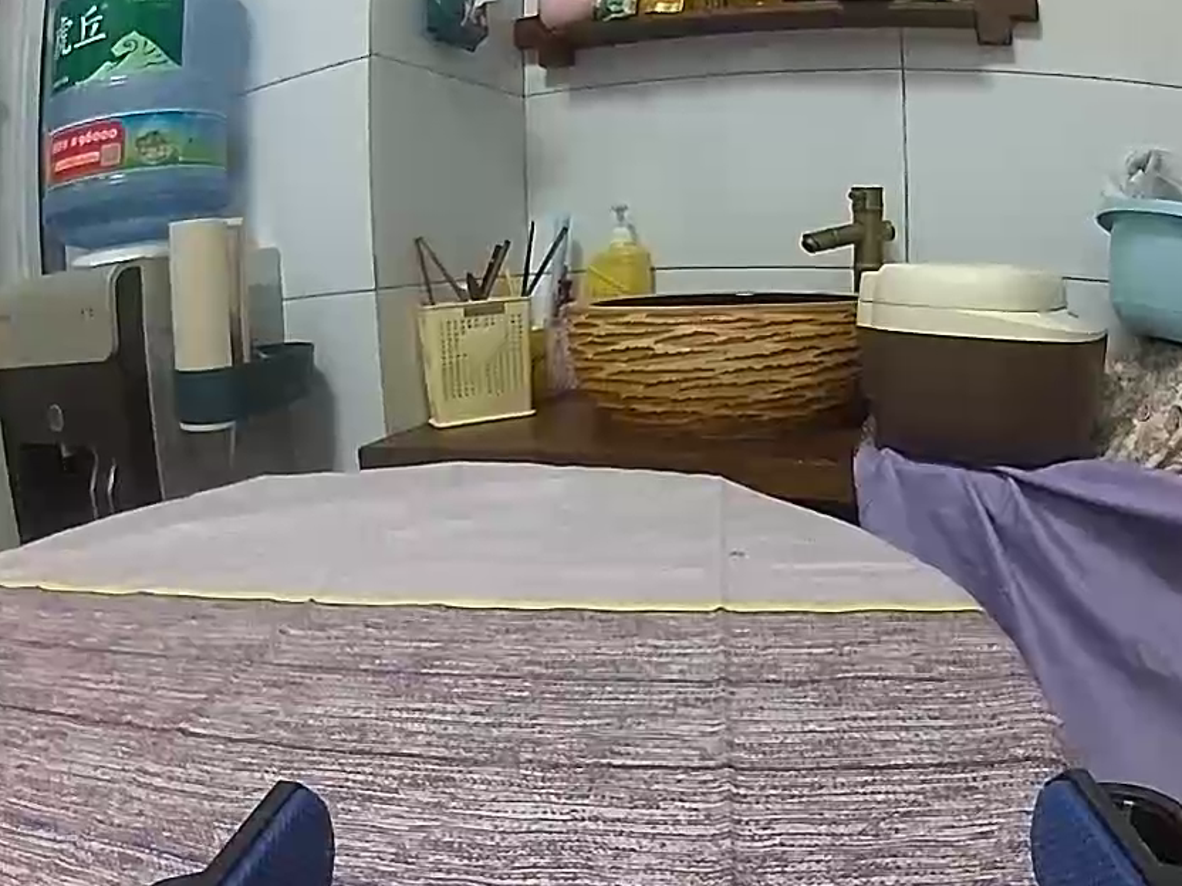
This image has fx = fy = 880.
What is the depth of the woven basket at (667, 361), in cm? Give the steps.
True size ≈ 14.2 cm
Opposite edges: (711, 296), (716, 434)
Size in pixels = sqrt((716 - 711)^2 + (434 - 296)^2) = 138 px
Distance = focal length * true size / size in pixels = 880 * 14.2 / 138 = 90.6 cm
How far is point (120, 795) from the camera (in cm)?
29.8
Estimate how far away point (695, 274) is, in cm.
126.4
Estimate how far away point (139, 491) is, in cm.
84.4
